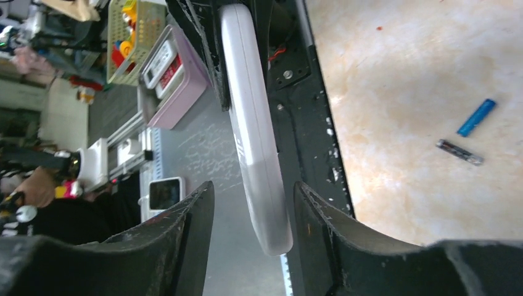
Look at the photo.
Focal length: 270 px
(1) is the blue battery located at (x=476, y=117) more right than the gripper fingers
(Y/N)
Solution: Y
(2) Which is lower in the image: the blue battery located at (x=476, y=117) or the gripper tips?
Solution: the gripper tips
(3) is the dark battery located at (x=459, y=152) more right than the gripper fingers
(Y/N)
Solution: Y
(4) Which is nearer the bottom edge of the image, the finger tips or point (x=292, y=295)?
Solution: point (x=292, y=295)
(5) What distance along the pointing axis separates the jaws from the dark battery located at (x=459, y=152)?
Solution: 0.094 meters
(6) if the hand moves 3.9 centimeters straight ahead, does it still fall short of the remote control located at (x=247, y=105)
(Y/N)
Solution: N
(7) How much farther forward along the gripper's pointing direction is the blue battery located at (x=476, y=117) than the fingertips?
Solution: 0.117 meters
